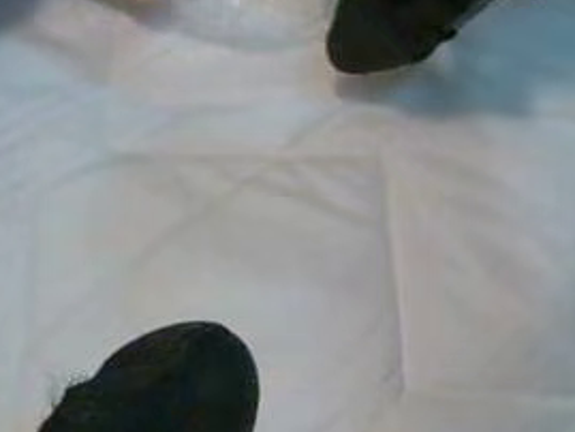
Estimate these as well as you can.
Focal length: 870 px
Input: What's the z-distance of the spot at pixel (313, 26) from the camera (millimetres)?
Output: Approximately 314 mm.
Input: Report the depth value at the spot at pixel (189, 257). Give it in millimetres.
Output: Approximately 275 mm.
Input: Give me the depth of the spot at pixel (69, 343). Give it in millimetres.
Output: Approximately 263 mm.
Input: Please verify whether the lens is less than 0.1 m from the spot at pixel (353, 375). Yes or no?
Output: No.
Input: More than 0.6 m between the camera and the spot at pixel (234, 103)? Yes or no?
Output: No.
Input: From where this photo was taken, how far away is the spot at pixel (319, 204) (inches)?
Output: Approximately 11 in.
